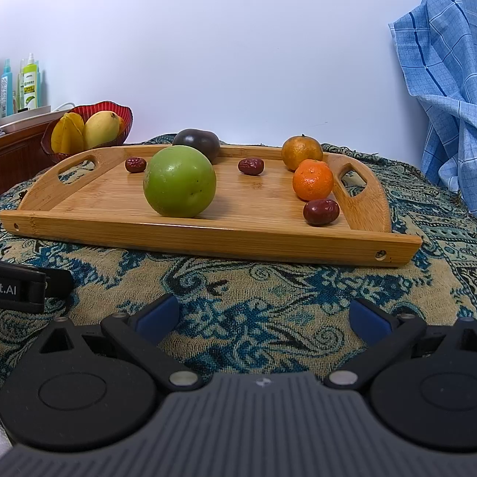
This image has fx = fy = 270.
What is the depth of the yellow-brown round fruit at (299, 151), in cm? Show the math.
Actual size ≈ 5.1 cm
Edges: (281, 158), (319, 144)
Size in pixels = sqrt((319 - 281)^2 + (158 - 144)^2) = 40 px
Depth = focal length * actual size / size in pixels = 270 * 5.1 / 40 = 34.4 cm
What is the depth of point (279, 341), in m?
0.137
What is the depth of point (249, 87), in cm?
62.2
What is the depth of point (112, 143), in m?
0.464
